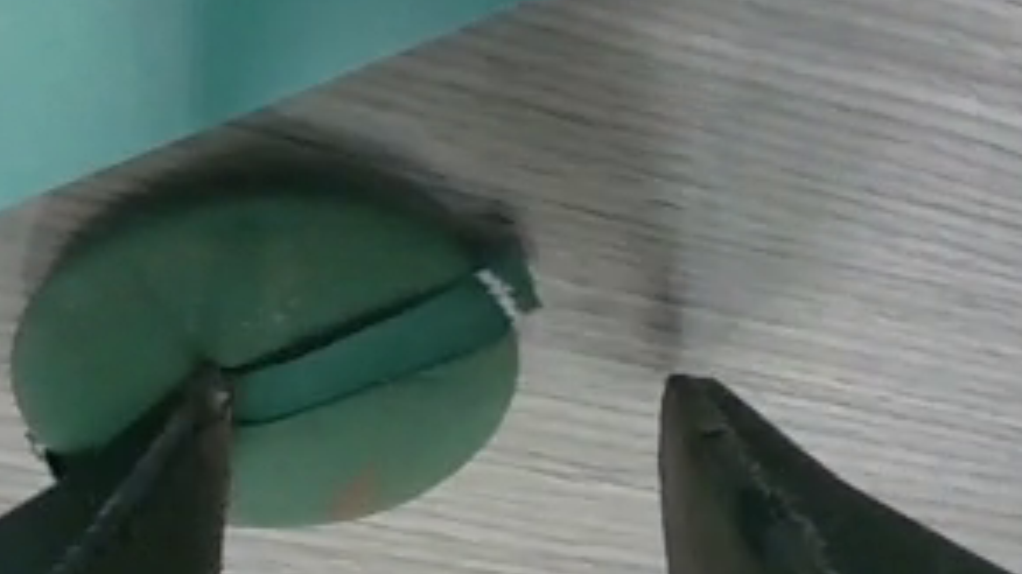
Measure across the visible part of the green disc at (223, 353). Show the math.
Actual span ≈ 5.0 cm
Edges: (15, 353), (516, 353)
Span in the image = 516 − 15 = 501 px
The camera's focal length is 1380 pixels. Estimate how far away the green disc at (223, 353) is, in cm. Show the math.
Distance = focal length × actual span ÷ span in the image = 1380 × 5.0 ÷ 501 = 13.8 cm
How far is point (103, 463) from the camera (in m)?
0.12
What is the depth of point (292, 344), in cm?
13.7
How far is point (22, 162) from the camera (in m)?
0.11
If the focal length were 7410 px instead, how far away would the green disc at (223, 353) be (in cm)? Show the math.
Distance = focal length × actual span ÷ span in the image = 7410 × 5.0 ÷ 501 = 74.0 cm
